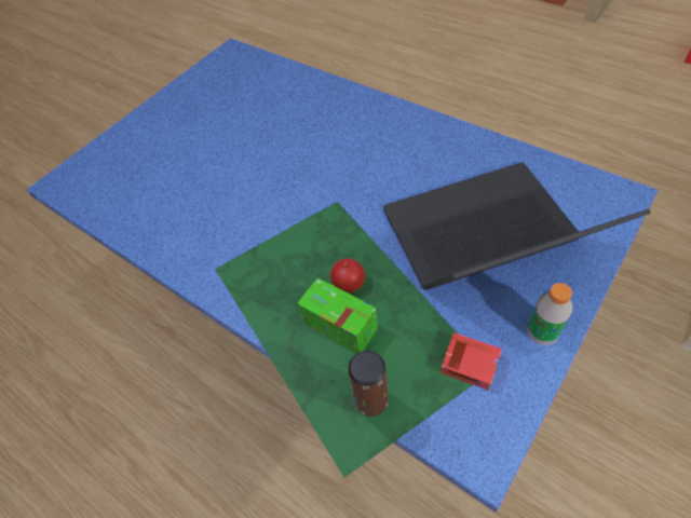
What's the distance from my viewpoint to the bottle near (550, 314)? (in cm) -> 77.2 centimeters
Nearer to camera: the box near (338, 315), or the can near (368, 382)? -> the can
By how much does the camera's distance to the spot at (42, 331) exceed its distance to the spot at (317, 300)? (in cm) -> 115.8 centimeters
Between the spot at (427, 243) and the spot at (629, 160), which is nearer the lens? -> the spot at (427, 243)
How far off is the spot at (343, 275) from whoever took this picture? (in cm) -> 89.7 centimeters
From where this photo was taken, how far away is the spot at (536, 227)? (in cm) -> 97.1 centimeters
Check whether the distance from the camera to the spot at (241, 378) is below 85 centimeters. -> no
